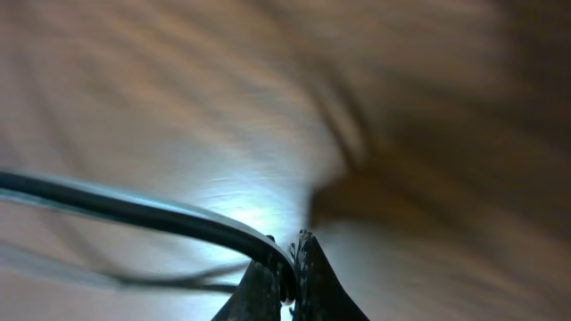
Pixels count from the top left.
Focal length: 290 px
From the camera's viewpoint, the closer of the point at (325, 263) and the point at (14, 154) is the point at (325, 263).
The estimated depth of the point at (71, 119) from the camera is fourteen centimetres.
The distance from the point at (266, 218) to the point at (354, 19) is eight centimetres.
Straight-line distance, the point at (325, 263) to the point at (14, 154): seventeen centimetres.
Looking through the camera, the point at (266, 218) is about twelve centimetres away.
